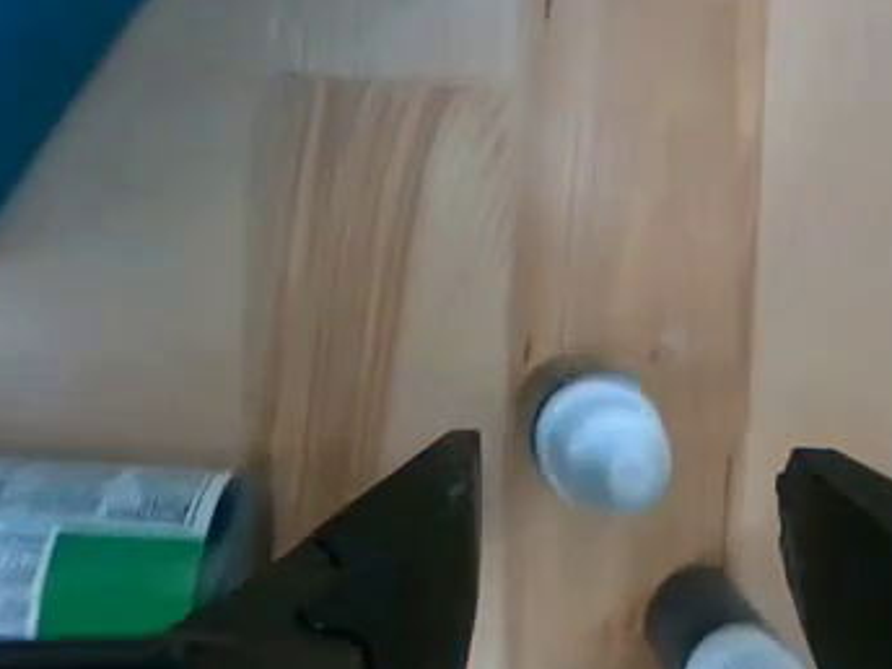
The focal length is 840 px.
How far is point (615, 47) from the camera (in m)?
0.143
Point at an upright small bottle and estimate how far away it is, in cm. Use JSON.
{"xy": [597, 436], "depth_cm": 12.5}
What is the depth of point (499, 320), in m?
0.144
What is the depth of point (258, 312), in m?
0.138
